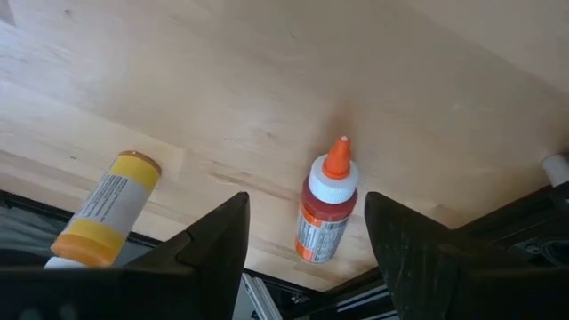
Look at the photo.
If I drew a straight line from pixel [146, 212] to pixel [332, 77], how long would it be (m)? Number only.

0.234

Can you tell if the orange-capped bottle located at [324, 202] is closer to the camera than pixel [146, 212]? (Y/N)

Y

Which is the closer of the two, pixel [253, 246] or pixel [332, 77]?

pixel [332, 77]

